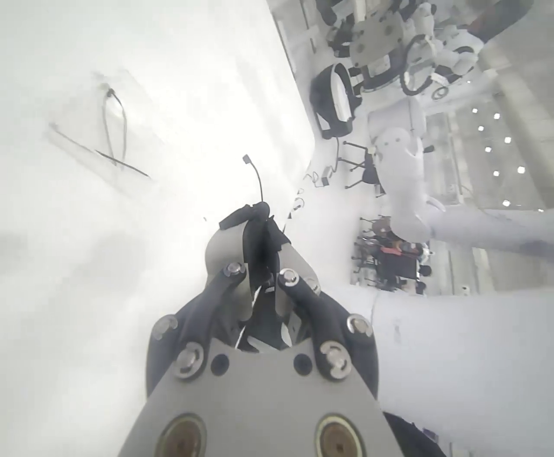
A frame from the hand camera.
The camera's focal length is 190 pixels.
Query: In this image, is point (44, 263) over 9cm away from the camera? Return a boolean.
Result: true
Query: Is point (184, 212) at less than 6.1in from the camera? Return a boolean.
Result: false
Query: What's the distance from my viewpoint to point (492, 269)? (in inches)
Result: approx. 117.6in
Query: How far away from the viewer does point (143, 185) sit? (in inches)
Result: approx. 9.9in
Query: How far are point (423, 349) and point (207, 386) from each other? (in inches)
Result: approx. 15.3in
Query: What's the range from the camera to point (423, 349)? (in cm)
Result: approx. 30.1cm
